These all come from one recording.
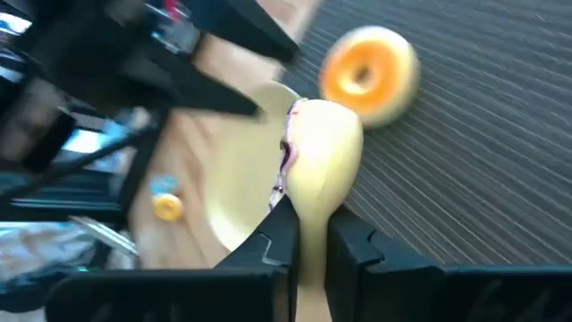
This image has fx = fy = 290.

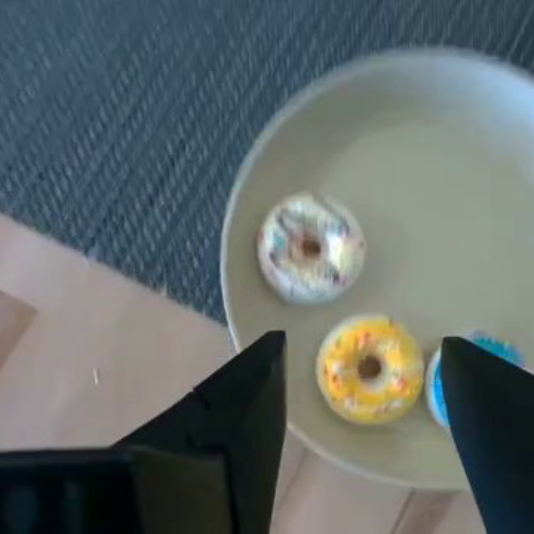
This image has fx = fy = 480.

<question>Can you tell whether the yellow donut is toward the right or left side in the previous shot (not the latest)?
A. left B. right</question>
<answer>A</answer>
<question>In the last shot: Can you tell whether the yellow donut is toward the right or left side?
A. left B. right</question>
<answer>B</answer>
